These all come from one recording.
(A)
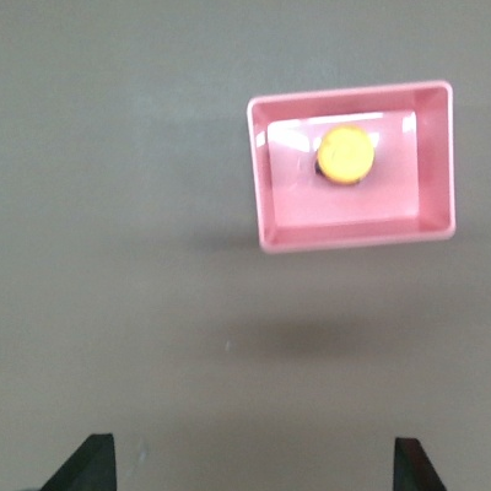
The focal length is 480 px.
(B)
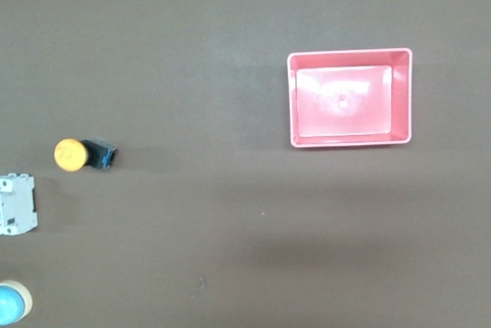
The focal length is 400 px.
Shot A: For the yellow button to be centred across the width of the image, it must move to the left.
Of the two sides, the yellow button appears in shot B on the left.
